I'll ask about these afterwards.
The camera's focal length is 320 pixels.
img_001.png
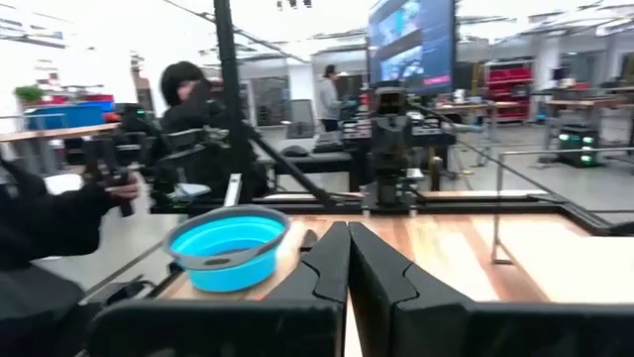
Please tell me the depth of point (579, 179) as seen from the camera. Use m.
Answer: About 3.70 m
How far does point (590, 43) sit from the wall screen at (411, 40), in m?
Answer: About 5.19 m
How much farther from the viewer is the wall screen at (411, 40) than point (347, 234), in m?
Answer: About 1.05 m
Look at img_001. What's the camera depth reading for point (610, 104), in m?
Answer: About 3.99 m
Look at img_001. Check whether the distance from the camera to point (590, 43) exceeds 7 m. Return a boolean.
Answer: False
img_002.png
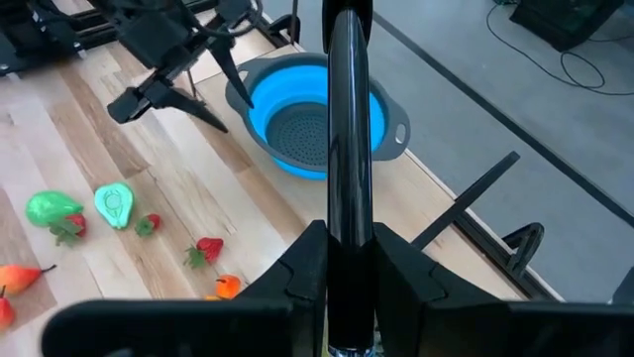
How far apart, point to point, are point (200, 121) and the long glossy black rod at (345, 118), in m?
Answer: About 0.49 m
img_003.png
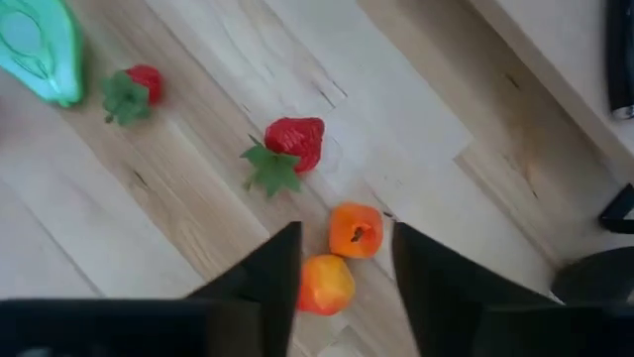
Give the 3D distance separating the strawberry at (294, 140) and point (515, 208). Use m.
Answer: About 0.14 m
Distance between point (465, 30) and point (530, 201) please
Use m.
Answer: About 0.11 m
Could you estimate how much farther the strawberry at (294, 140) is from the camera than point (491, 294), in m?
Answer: About 0.10 m
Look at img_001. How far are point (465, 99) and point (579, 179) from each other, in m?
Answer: About 1.88 m
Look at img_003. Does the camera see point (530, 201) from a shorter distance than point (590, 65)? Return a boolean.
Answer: False
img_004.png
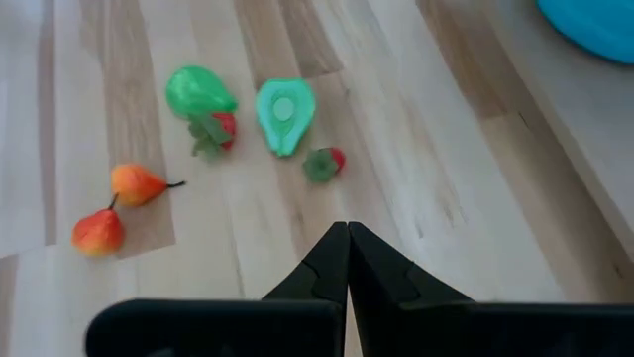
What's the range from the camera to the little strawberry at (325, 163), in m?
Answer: About 0.25 m
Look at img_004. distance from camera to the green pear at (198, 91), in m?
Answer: About 0.26 m
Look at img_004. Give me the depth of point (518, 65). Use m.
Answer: About 0.24 m
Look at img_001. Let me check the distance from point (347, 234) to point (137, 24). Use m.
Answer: About 5.02 m
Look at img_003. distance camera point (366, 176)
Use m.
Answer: About 0.19 m
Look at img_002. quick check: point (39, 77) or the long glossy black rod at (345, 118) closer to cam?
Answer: The long glossy black rod at (345, 118)
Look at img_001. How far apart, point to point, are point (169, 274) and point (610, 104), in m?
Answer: About 5.29 m
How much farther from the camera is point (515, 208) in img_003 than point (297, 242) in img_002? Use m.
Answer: 0.11 m
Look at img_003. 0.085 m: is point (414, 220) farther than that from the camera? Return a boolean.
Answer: True
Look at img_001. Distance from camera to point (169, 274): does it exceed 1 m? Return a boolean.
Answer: False
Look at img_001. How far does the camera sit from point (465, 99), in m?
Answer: About 4.90 m
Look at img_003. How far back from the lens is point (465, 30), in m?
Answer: About 0.20 m
